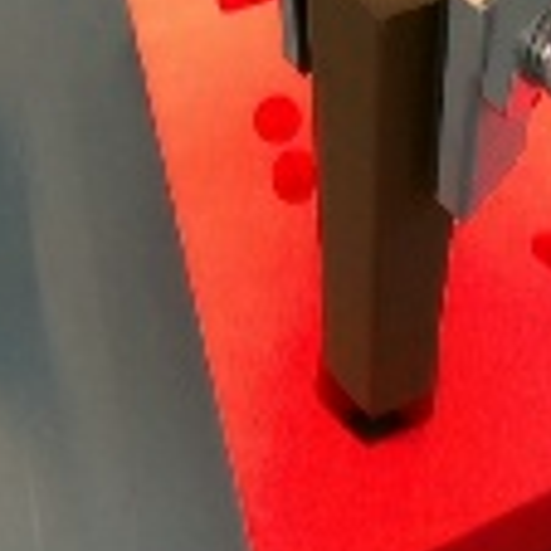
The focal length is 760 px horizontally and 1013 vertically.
depth of the surface at (290,36)
(Unit: millimetres) -> 149
Which of these two is further from the camera: the surface at (538,387), the surface at (56,314)? -> surface at (56,314)
Tell me the distance from the viewpoint to the surface at (431,363). (Unit: millimetres) -> 190
